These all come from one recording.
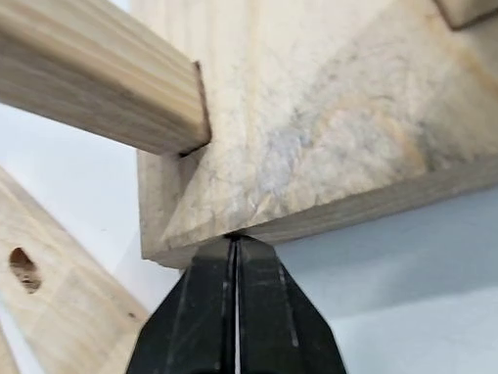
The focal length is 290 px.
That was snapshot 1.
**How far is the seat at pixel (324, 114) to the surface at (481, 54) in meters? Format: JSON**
{"value_m": 0.033}

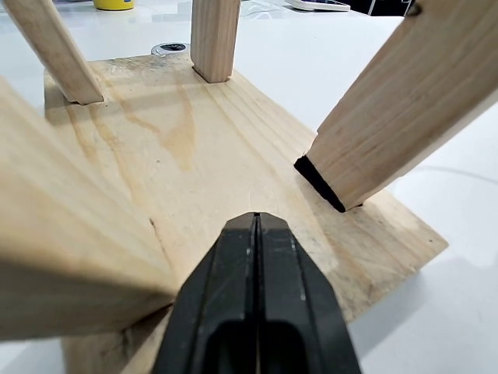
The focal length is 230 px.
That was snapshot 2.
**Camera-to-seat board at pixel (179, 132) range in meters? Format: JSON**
{"value_m": 0.157}

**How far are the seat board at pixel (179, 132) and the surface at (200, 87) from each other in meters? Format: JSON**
{"value_m": 0.072}

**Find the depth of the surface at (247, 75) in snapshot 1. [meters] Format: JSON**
{"value_m": 0.098}

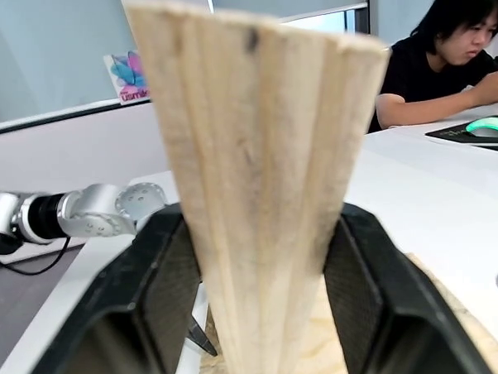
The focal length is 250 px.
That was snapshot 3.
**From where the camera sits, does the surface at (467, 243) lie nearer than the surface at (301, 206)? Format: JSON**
{"value": false}

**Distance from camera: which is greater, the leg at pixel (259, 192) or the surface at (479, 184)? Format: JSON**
{"value": "surface at (479, 184)"}

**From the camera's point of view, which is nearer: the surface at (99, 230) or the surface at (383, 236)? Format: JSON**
{"value": "surface at (383, 236)"}

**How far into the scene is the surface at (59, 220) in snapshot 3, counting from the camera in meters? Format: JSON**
{"value_m": 0.310}

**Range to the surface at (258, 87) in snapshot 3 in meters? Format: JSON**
{"value_m": 0.056}

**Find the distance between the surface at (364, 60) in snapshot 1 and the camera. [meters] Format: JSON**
{"value_m": 0.081}

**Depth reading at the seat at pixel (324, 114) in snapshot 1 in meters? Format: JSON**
{"value_m": 0.081}

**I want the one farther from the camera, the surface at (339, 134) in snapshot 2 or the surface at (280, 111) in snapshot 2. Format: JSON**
{"value": "surface at (280, 111) in snapshot 2"}

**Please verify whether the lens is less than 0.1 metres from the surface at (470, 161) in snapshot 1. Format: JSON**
{"value": true}

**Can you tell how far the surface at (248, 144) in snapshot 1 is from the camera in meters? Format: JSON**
{"value_m": 0.090}

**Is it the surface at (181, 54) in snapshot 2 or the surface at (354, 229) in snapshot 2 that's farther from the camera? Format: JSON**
{"value": "surface at (181, 54) in snapshot 2"}

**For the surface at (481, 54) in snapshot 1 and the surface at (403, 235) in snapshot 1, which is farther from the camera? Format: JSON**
{"value": "surface at (403, 235) in snapshot 1"}

